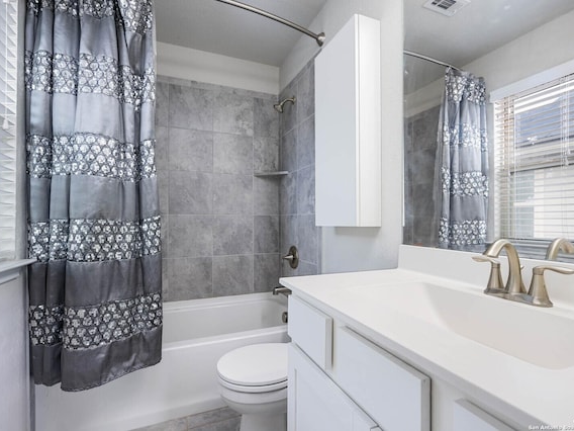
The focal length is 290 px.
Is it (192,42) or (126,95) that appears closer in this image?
(126,95)

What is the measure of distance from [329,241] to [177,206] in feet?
4.23

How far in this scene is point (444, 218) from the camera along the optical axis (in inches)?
42.0

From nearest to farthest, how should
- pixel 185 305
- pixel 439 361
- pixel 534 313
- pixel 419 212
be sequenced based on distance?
1. pixel 439 361
2. pixel 534 313
3. pixel 419 212
4. pixel 185 305

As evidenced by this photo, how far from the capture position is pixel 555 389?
34cm

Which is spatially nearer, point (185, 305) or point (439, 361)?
point (439, 361)

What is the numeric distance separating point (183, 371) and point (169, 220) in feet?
3.72

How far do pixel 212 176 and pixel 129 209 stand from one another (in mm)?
1050

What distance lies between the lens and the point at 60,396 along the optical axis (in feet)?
4.77

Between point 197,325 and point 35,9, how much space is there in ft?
6.78

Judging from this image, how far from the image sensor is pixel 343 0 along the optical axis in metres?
1.66

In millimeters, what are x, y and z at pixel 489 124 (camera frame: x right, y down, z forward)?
(626, -279, 891)

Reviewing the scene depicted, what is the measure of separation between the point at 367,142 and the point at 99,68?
1.30 metres

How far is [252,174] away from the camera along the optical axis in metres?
2.59

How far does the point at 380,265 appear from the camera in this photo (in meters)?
1.34

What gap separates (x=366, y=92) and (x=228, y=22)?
133 cm

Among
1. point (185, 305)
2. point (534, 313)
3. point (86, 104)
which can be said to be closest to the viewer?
point (534, 313)

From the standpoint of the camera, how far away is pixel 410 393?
18.7 inches

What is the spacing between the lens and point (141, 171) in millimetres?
1521

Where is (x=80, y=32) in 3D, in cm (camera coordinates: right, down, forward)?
(-98, -87, 142)

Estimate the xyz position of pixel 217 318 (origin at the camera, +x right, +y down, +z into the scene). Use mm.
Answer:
(-553, 822, 2362)

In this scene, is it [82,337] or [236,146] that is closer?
[82,337]

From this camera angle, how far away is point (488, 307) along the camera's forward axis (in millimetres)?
748
